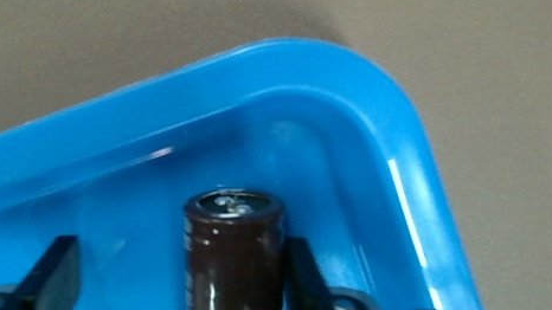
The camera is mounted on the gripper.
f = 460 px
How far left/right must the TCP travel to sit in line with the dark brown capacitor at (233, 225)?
1.7 centimeters to the right
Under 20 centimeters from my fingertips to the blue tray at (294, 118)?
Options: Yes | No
Yes
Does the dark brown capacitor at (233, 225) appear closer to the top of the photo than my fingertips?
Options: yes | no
yes
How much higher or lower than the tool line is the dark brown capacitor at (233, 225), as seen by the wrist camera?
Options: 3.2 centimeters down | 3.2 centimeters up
3.2 centimeters up
